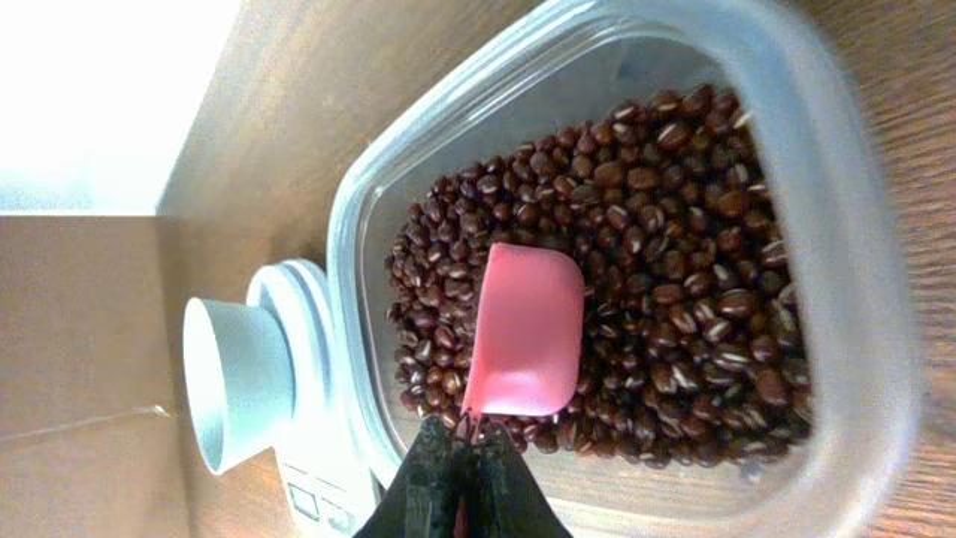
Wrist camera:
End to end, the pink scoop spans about 4.1 cm.
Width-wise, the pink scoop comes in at 2.6 cm.
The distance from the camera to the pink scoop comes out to 11.4 cm.
